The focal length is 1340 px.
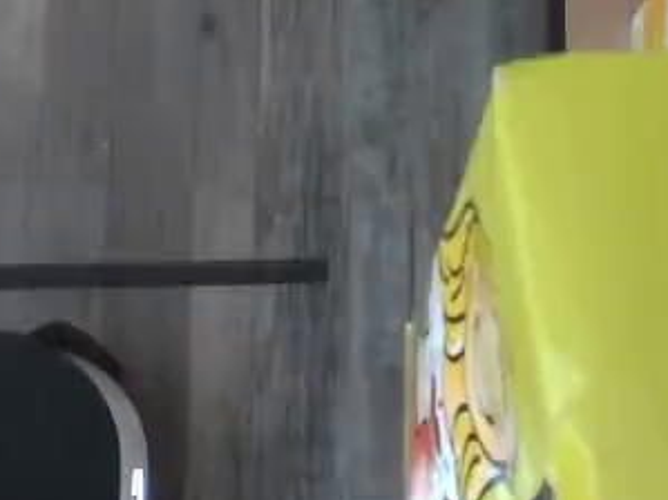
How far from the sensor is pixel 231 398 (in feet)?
3.242

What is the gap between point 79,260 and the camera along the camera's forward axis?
100.5 centimetres

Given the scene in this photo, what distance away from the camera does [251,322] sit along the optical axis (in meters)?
0.997

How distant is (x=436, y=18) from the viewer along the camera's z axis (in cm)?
103.6

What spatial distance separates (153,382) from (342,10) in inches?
12.53

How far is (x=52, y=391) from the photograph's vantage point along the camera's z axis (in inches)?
26.06

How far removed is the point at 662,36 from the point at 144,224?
403 mm

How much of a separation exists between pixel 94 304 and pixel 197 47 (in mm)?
210

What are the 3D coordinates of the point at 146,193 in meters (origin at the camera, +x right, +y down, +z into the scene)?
(-0.141, -0.043, 1.014)

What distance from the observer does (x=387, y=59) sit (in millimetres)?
1030

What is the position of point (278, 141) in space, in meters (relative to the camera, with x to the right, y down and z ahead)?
(-0.043, -0.082, 1.020)

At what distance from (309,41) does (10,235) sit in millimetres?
268

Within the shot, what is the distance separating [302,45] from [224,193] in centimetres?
13.0

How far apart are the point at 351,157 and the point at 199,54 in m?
0.142

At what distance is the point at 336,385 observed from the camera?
38.96 inches

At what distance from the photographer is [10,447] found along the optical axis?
2.150 feet

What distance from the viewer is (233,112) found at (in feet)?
3.358

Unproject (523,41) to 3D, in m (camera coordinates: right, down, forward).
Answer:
(0.147, -0.162, 1.033)
